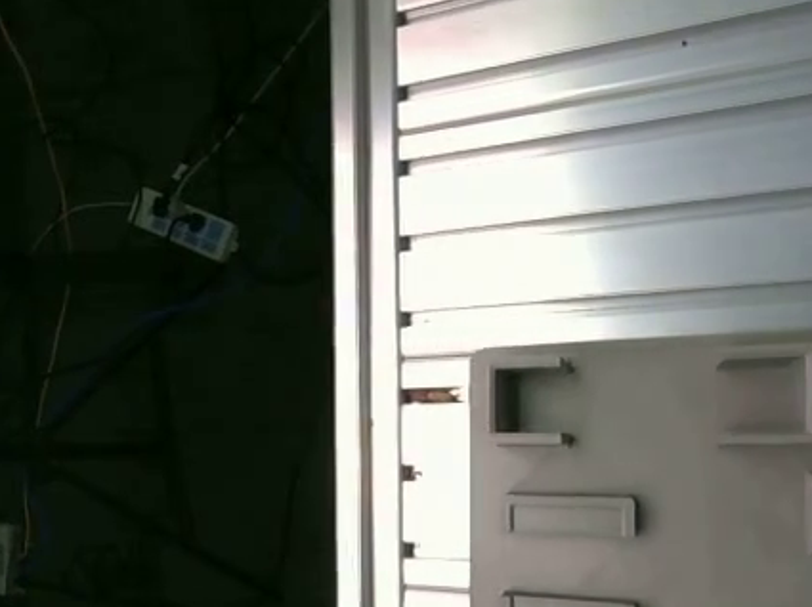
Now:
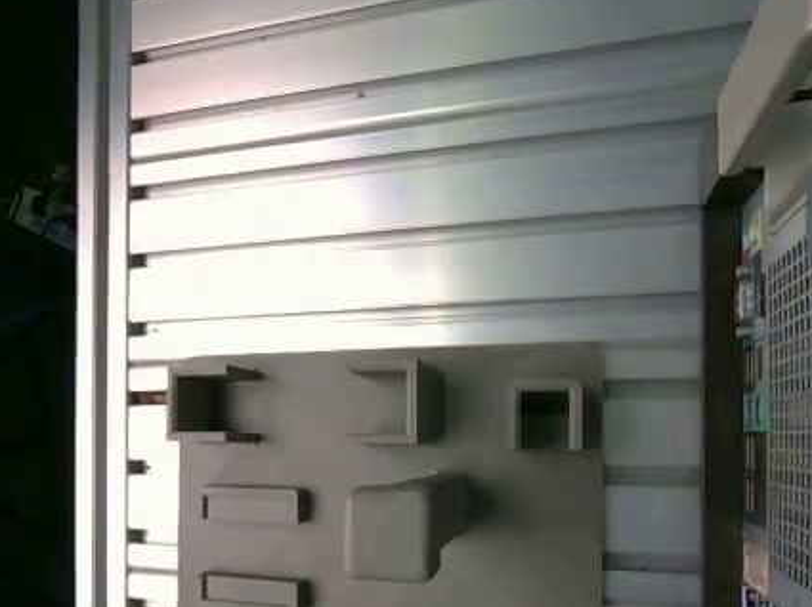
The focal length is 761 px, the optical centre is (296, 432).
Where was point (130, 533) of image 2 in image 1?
[404, 547]
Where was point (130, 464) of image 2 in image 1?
[403, 470]
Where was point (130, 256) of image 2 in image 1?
[399, 238]
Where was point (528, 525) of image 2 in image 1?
out of view
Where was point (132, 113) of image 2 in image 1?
[399, 79]
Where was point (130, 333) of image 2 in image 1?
[401, 323]
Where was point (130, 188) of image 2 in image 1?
[398, 162]
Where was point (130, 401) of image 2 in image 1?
[403, 400]
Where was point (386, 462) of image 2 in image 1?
[742, 467]
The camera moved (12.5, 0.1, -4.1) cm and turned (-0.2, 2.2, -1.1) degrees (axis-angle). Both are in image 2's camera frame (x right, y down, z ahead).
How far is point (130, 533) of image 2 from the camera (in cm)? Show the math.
In image 1: (404, 547)
Lens distortion: small
Corrected for the turn = (404, 547) rotated by (0.2, -2.2, 1.1) degrees = (372, 546)
Disparity in x = 372 − 130 = 242 px
Pixels from centre = 372 − 296 = 76 px
Depth = (focal length × move right − pixels from centre × move ahead) ÷ disparity = (761 × 12.5 − 76 × (-4.1)) ÷ 242 = (9512.5 − (-311.6)) ÷ 242 = 9824.1 ÷ 242 = 40.6 cm
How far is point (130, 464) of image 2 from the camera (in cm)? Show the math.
In image 1: (403, 470)
Lens distortion: small
Corrected for the turn = (403, 470) rotated by (0.2, -2.2, 1.1) degrees = (373, 469)
Disparity in x = 373 − 130 = 243 px
Pixels from centre = 373 − 296 = 77 px
Depth = (focal length × move right − pixels from centre × move ahead) ÷ disparity = (761 × 12.5 − 77 × (-4.1)) ÷ 243 = (9512.5 − (-315.7)) ÷ 243 = 9828.2 ÷ 243 = 40.4 cm
